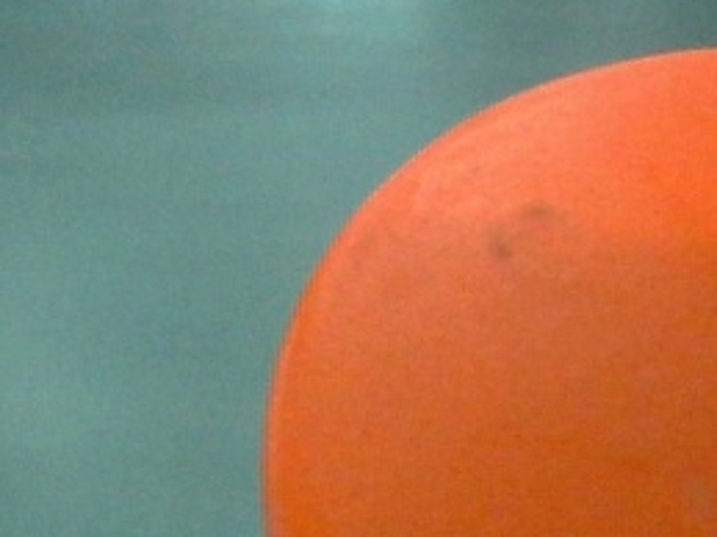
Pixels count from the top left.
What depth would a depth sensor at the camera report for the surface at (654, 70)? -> Approx. 8.2 cm.
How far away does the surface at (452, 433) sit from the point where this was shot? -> Approx. 7.3 cm.
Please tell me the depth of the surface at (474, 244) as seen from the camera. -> Approx. 8.0 cm.
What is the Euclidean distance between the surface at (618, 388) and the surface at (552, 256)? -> Approx. 1.1 cm.
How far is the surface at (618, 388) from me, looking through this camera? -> Approx. 7.4 cm.
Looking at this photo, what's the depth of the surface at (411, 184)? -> Approx. 8.5 cm.
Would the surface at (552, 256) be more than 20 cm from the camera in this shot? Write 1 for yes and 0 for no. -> 0
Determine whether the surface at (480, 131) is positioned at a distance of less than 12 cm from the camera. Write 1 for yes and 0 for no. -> 1
